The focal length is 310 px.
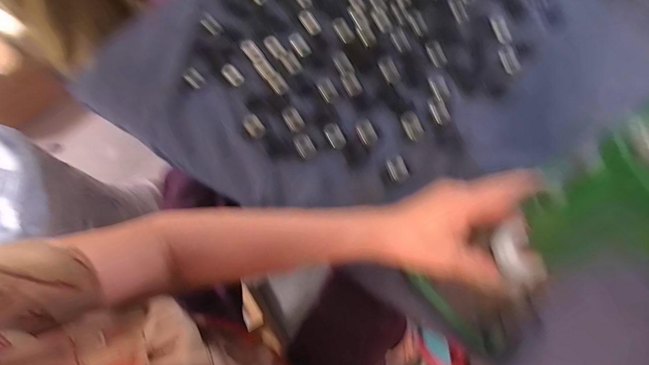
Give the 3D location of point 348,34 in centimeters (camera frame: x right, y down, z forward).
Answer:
(3.7, -22.4, 46.7)

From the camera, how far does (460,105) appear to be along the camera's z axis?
0.407 metres

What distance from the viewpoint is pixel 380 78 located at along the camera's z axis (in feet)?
1.432

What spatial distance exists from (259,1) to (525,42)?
41.6cm

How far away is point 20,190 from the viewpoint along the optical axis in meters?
0.442

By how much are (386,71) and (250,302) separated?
1.946ft

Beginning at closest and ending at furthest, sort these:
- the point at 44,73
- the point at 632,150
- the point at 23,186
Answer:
the point at 632,150
the point at 23,186
the point at 44,73

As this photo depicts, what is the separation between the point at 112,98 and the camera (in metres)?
0.483

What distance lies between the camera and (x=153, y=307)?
237mm

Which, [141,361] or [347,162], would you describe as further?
[347,162]

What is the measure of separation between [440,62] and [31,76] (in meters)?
1.031

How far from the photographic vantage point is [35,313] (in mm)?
190

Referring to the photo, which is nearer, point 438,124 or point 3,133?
point 438,124

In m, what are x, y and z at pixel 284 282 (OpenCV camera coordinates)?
(-0.104, 0.260, 0.799)

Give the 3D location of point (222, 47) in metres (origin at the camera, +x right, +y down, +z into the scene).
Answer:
(-0.162, -0.214, 0.486)

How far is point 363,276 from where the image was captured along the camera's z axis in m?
0.361

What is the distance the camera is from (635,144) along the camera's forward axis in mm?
131

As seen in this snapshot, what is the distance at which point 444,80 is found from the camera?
42.2 centimetres

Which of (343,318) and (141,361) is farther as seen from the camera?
(343,318)

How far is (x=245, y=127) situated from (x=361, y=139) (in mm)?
156

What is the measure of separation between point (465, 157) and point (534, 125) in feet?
0.338

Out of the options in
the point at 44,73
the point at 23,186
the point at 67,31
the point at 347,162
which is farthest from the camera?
the point at 44,73

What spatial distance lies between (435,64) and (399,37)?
73 mm
